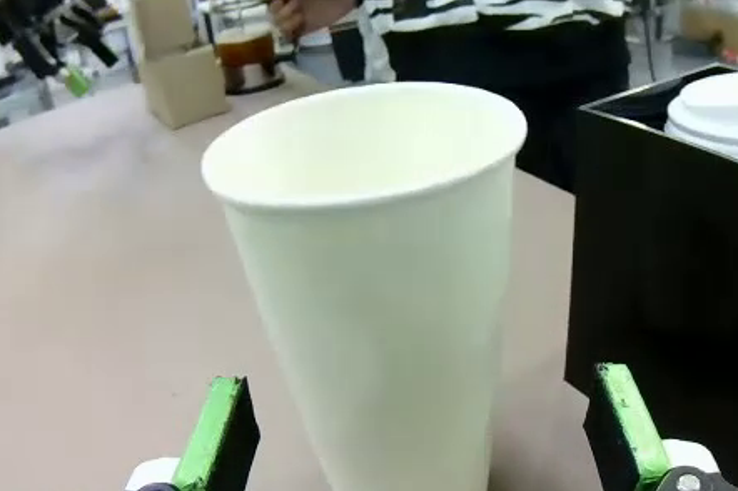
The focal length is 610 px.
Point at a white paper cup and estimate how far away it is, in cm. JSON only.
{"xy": [369, 351], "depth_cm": 15.2}
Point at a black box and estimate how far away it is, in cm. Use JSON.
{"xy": [722, 276], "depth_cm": 19.0}
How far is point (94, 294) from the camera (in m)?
0.41
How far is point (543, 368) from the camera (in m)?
0.30
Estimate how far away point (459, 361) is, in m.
0.16
